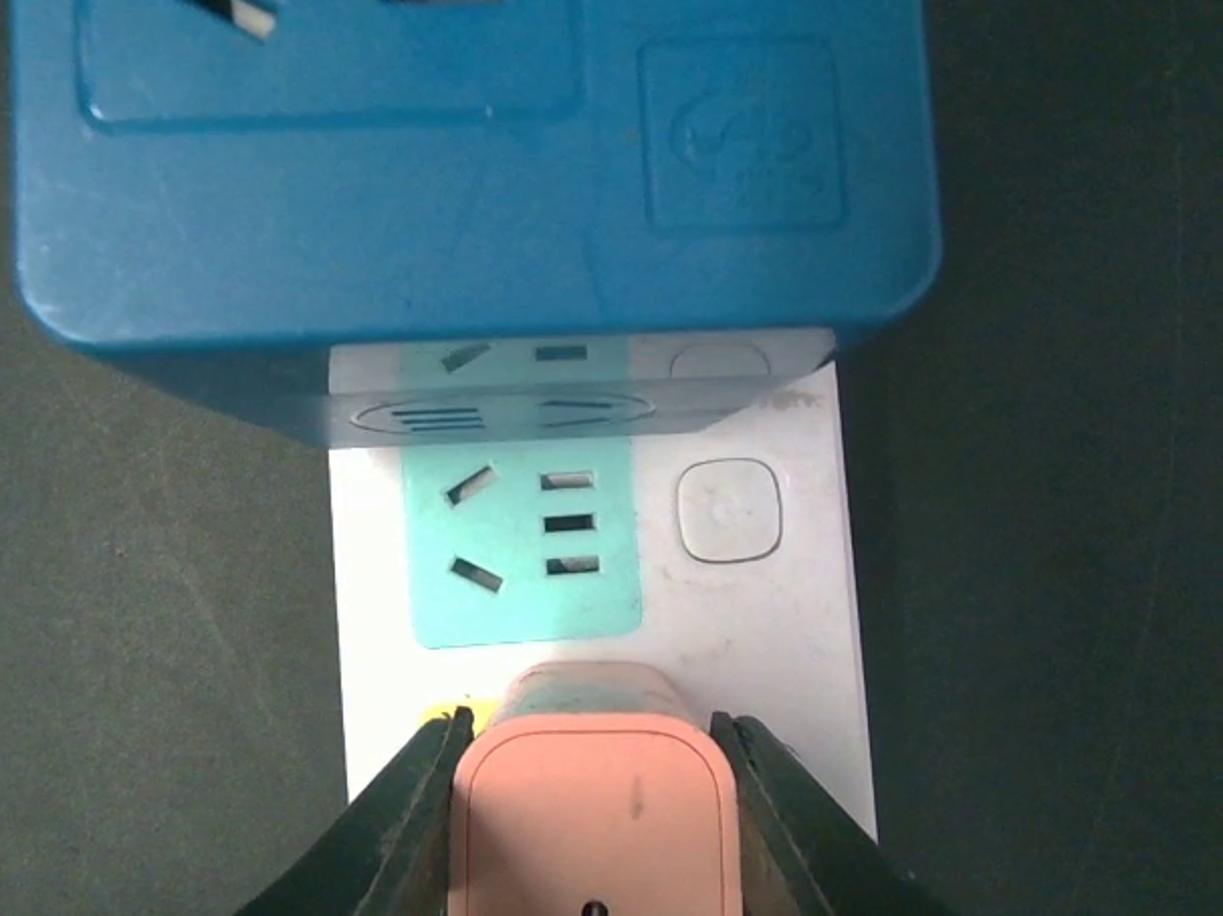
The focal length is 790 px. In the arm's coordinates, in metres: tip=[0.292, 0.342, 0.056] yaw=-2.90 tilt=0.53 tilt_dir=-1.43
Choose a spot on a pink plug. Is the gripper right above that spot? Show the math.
Pink plug: pixel (598, 846)
Spot straight below the gripper: (591, 757)
Error right in the picture ≈ 0.000 m
Error up in the picture ≈ -0.002 m
Picture right, in the arm's axes = (cos(yaw), sin(yaw)) = (cos(-2.90), sin(-2.90)) = (-0.971, -0.239)
Picture up, in the arm's axes = (-sin(yaw), cos(yaw)) = (0.239, -0.971)
Move = error right × picture right + error up × picture up = 0.000 × (-0.971, -0.239) + (-0.002) × (0.239, -0.971) = (0.000, 0.002) m
Goal = tip + move = (0.292, 0.342) + (0.000, 0.002) = (0.292, 0.344) m
Distance to move = √(0.000² + 0.002²) = 0.002 m
Lined up (within 0.02 m)? 0.002 < 0.02, so yes
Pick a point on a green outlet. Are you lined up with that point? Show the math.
Green outlet: pixel (531, 529)
Spot straight below the gripper: (591, 757)
Error right in the picture ≈ -0.007 m
Error up in the picture ≈ 0.029 m
Picture right, in the arm's axes = (cos(yaw), sin(yaw)) = (cos(-2.90), sin(-2.90)) = (-0.971, -0.239)
Picture up, in the arm's axes = (-sin(yaw), cos(yaw)) = (0.239, -0.971)
Move = error right × picture right + error up × picture up = -0.007 × (-0.971, -0.239) + 0.029 × (0.239, -0.971) = (0.014, -0.026) m
Goal = tip + move = (0.292, 0.342) + (0.014, -0.026) = (0.306, 0.316) m
Distance to move = √(0.014² + (-0.026)²) = 0.030 m
Lined up (within 0.02 m)? 0.030 ≥ 0.02, so no
